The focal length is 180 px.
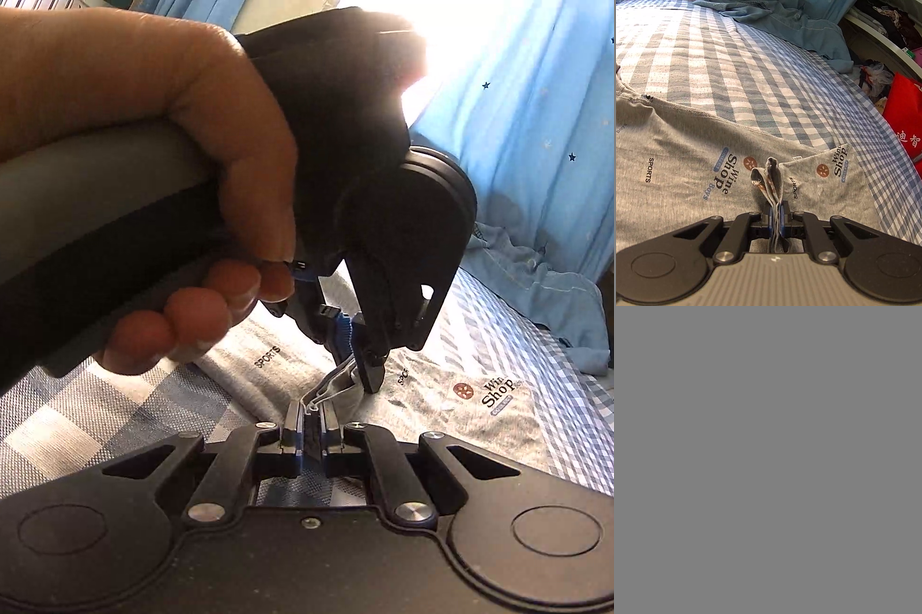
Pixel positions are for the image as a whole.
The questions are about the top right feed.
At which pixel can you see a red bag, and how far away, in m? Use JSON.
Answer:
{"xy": [911, 122], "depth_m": 0.492}

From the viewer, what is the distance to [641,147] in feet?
0.45

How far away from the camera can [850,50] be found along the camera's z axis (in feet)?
3.42

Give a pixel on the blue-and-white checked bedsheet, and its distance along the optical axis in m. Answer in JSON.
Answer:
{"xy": [727, 71], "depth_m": 0.288}

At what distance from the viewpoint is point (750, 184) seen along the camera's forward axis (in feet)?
0.57

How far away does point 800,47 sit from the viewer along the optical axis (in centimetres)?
72.6

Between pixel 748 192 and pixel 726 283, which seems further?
pixel 748 192

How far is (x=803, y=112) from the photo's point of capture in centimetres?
32.7

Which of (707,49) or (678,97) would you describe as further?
(707,49)

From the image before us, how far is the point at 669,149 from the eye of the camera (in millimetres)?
151

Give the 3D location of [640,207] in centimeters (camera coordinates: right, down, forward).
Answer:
(-10.6, 4.2, 10.9)

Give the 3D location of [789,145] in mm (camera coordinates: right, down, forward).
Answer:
(24, -9, 206)

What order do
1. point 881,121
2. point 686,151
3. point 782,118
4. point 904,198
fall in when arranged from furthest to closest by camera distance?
point 881,121, point 904,198, point 782,118, point 686,151

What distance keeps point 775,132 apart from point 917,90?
615 millimetres

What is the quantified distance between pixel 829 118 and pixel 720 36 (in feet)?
1.18

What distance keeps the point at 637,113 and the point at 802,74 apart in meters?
0.44

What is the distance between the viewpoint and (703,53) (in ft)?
0.94

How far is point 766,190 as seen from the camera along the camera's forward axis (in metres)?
0.14

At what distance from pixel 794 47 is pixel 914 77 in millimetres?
854
